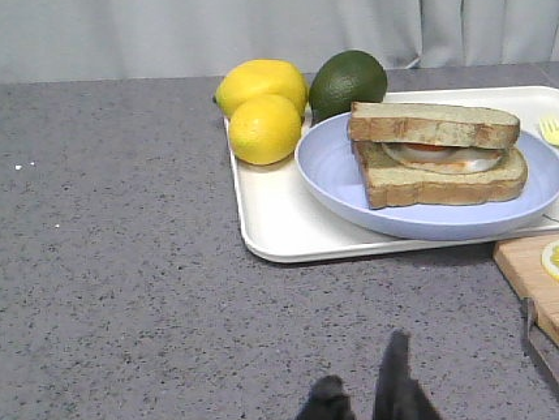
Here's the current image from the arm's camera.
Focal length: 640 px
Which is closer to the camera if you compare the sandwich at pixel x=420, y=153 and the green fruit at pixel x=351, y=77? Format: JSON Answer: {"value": "sandwich"}
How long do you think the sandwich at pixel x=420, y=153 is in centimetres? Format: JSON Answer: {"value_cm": 14.7}
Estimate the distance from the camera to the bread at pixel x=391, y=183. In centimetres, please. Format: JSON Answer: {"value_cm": 50.4}
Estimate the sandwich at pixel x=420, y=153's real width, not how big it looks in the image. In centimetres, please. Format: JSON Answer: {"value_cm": 8.0}
